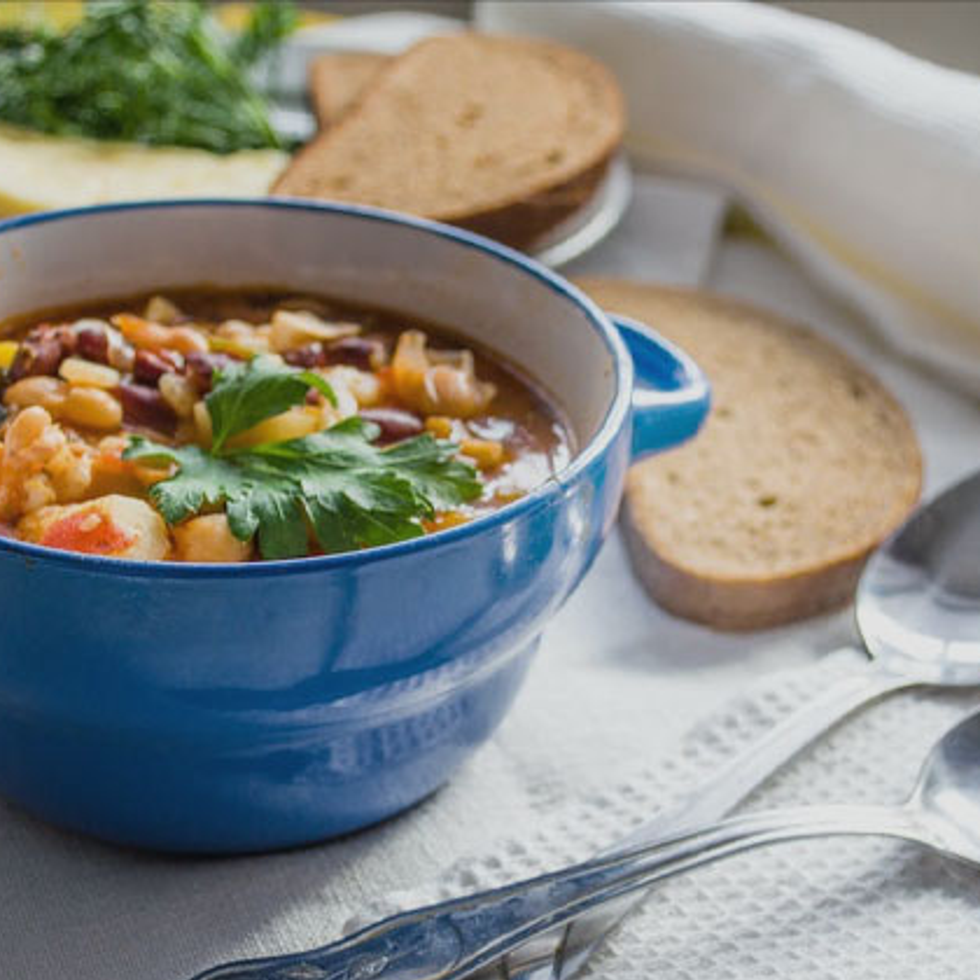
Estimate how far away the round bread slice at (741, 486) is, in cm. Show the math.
Edge pixels: (717, 294), (717, 631)
Actual span ≈ 7.1 cm
Apparent span = 631 - 294 = 337 px
Focal length ≈ 2830 px
Distance = focal length * actual span / apparent span = 2830 * 7.1 / 337 = 59.6 cm
